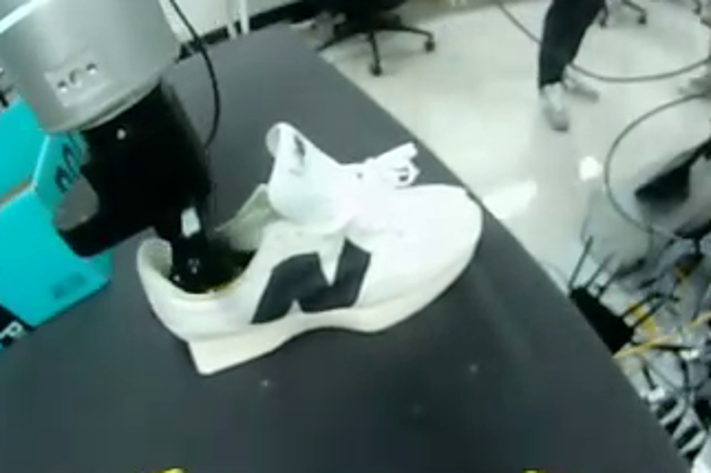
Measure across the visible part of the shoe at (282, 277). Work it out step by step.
Real size: about 24.9 cm
Endpoints: (193, 356), (411, 163)
Size in pixels = sqrt((411 - 193)^2 + (356 - 163)^2) = 291 px
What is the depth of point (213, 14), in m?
2.611
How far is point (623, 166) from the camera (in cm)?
153.2
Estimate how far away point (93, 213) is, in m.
0.254
